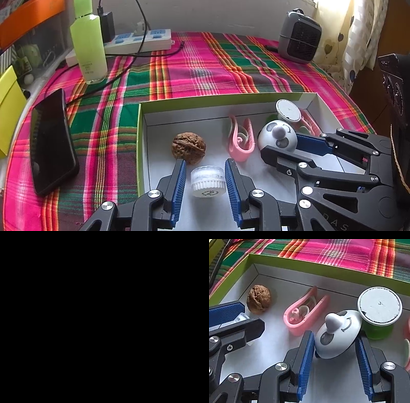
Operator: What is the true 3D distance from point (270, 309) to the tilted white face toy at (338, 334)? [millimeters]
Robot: 88 mm
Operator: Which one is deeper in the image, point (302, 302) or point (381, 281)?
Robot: point (302, 302)
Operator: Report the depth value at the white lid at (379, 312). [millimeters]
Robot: 106 mm
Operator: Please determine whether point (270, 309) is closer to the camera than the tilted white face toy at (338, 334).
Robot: nope
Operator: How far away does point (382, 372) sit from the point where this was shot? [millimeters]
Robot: 74 mm
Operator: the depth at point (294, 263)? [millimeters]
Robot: 152 mm
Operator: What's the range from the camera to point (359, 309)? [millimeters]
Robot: 111 mm
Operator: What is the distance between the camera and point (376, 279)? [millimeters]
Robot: 122 mm
